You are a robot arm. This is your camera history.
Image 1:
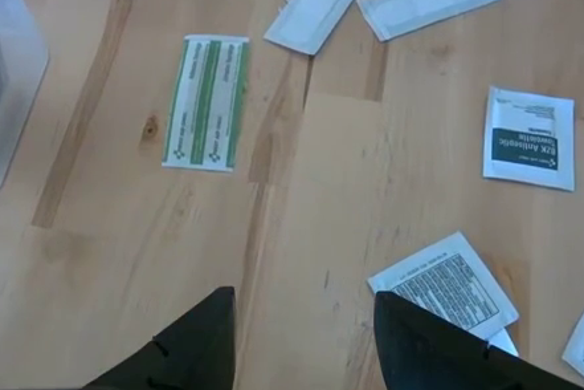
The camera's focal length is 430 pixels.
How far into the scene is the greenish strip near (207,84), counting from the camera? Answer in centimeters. 25.2cm
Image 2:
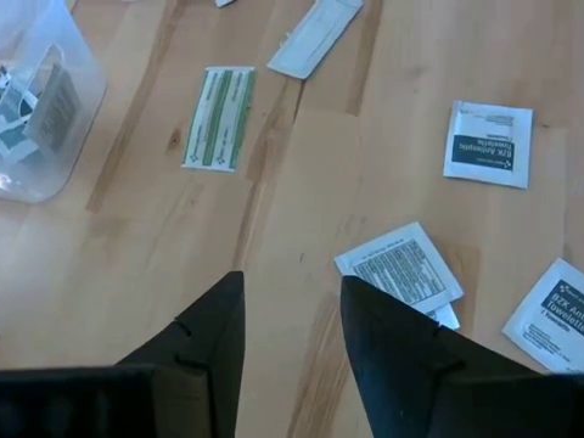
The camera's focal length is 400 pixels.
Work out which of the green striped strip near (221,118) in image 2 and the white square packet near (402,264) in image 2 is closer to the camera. the white square packet
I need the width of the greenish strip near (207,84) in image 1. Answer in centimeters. 4.1cm
